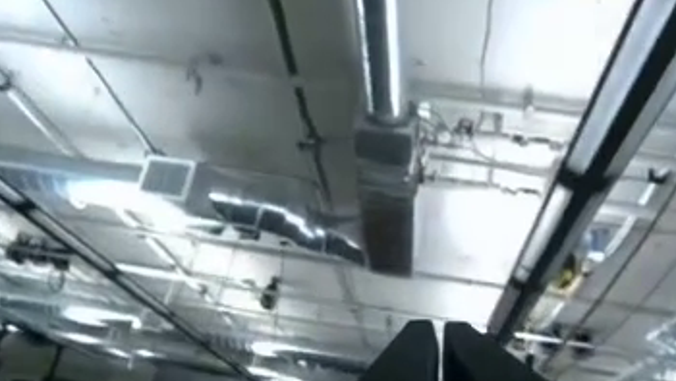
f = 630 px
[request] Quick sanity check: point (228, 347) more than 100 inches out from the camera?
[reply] Yes.
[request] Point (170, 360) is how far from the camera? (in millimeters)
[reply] 4560 millimeters.
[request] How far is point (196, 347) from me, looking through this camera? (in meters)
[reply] 4.601 meters.
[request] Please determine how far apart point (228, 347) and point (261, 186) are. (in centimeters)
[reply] 186.7 centimeters.
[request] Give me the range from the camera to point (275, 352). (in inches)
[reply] 179.2 inches.
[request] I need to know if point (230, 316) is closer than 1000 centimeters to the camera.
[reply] Yes.
